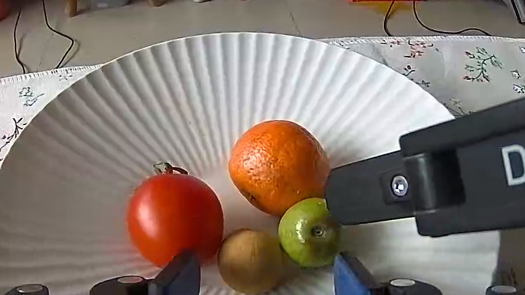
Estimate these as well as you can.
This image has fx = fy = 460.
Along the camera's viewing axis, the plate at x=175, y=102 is 23.4 cm out.
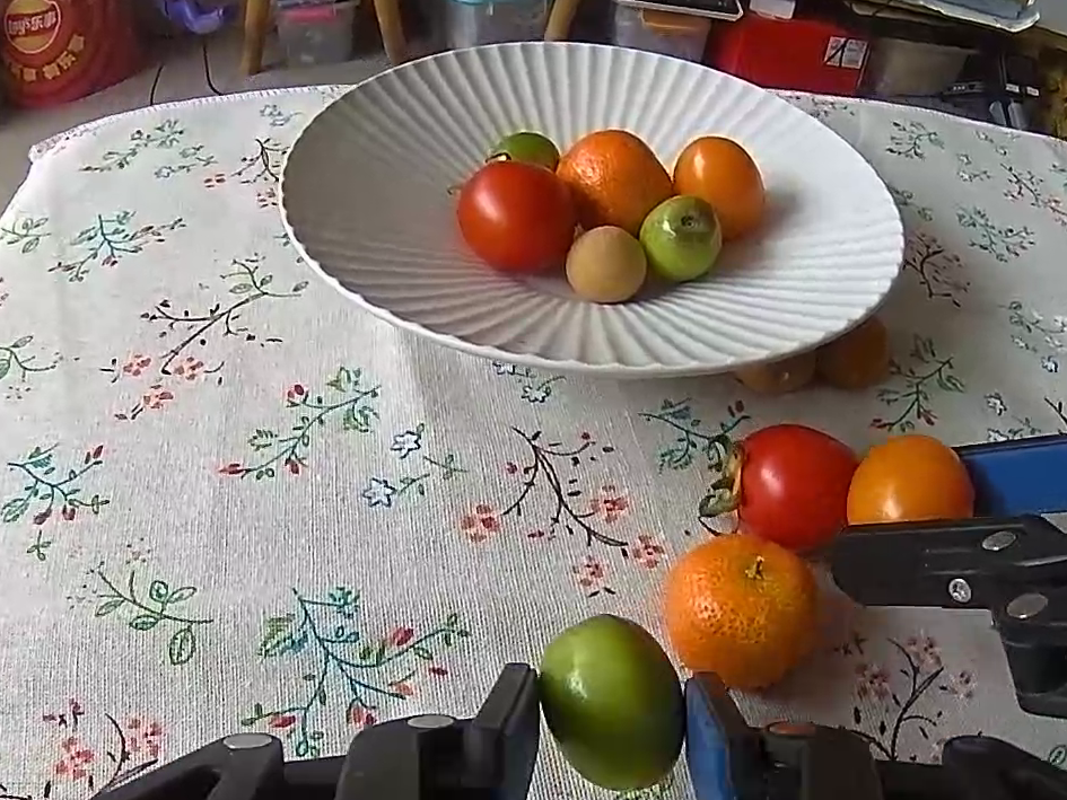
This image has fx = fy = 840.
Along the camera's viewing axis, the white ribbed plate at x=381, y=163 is 27.4 cm out.
